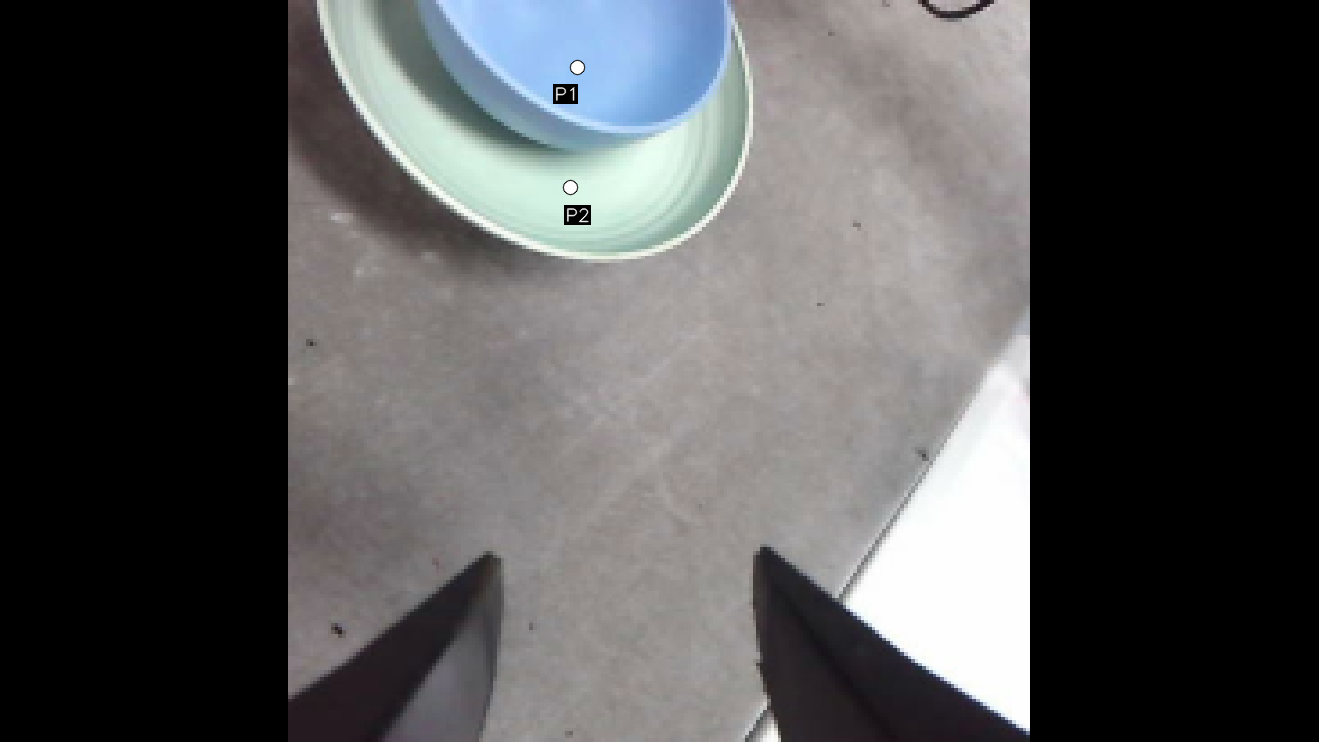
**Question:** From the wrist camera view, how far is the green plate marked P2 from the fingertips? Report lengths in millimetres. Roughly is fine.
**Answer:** I estimate 298 mm.

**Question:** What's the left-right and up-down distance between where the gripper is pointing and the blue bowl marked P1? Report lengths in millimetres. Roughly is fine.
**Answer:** Shift 28 mm to the left and 94 mm up.

